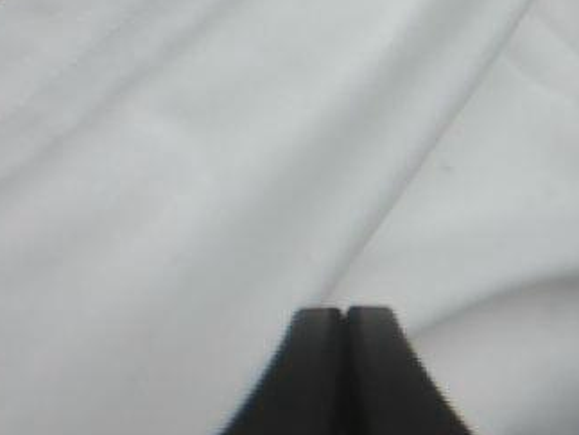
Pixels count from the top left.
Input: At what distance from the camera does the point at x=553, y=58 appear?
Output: It's about 271 mm away.
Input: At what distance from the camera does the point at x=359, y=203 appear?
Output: It's about 238 mm away.
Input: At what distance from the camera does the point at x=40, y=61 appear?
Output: It's about 209 mm away.
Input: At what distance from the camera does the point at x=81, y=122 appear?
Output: It's about 211 mm away.
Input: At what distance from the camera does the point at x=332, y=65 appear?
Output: It's about 239 mm away.
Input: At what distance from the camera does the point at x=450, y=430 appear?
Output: It's about 87 mm away.
